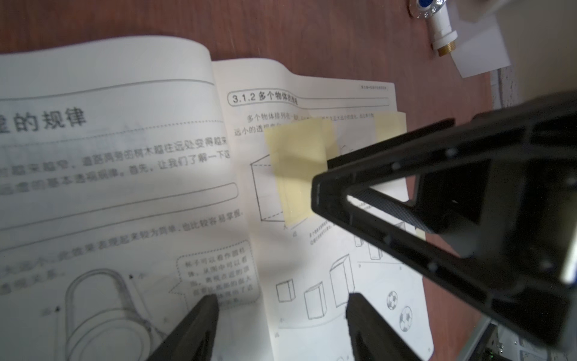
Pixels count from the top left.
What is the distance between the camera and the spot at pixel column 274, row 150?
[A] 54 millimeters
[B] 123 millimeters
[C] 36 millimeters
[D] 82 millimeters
B
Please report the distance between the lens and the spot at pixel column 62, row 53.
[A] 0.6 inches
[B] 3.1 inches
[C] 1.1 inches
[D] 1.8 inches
B
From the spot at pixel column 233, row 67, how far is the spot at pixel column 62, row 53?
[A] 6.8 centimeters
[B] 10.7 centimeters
A
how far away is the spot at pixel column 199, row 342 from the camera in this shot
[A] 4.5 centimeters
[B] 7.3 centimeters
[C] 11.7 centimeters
B
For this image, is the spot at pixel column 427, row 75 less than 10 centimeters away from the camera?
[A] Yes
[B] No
B
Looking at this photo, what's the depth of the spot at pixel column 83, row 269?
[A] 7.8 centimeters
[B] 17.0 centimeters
A
